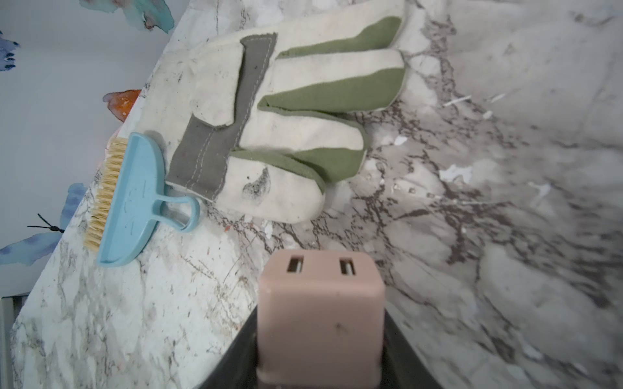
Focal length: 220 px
In camera coordinates, point x=82, y=79 has a depth of 27.6 cm.
distance from point x=252, y=200 to the pink cube charger at x=320, y=290 is roughly 8.2 cm
Point x=86, y=170 has a depth from the camera of 31.5 cm.
The 3D distance between point x=82, y=79 and point x=145, y=326 comes to 30.3 cm.
